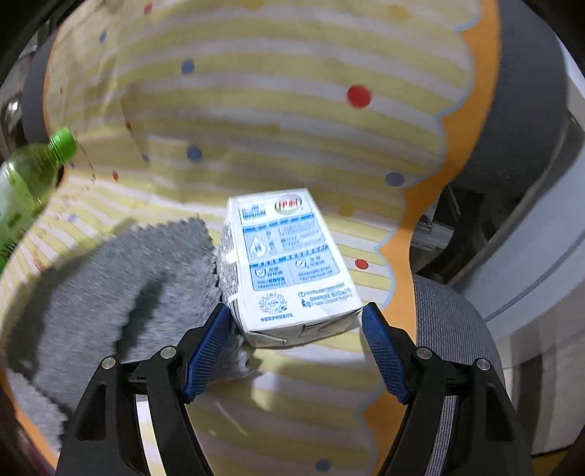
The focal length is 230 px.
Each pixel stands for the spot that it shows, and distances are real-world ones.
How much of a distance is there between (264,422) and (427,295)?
158mm

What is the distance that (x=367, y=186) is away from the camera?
164 millimetres

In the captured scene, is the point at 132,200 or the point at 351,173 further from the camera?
the point at 132,200

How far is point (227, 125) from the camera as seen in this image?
0.142 m

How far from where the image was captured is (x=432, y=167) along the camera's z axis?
0.131 meters

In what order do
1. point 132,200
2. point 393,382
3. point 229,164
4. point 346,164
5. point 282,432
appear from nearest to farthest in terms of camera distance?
1. point 393,382
2. point 282,432
3. point 346,164
4. point 229,164
5. point 132,200

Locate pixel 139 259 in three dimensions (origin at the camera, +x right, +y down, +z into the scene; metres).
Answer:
(-0.122, 0.007, 0.146)

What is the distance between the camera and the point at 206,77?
0.373 ft

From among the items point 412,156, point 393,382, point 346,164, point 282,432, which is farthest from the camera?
point 346,164

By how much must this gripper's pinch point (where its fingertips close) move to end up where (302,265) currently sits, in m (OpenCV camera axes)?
(0.004, -0.027, 0.007)

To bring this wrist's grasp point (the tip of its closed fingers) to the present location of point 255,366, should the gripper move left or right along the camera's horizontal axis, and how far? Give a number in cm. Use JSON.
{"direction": "left", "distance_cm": 2.6}

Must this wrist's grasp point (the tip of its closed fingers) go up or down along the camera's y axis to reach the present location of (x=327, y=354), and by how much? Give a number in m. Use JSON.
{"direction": "down", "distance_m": 0.032}

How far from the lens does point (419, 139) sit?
0.118 m

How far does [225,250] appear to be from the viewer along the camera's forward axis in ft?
0.484

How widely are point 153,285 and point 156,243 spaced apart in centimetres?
4.7

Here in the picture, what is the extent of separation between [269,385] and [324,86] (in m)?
0.185

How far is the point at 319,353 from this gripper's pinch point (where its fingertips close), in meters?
0.035

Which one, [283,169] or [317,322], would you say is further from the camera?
[283,169]

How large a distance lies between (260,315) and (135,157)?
0.221 meters

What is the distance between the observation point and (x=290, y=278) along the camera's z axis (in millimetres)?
131

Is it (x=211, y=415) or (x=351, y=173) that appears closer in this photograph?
(x=211, y=415)

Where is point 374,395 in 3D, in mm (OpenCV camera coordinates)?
(51, 93, 115)

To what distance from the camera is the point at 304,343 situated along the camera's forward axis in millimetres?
139

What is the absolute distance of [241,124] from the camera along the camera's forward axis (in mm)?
140

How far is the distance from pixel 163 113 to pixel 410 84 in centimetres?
18.4

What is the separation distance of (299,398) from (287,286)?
0.230 ft

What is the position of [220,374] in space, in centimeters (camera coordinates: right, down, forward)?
(-4.1, 6.9, 10.6)
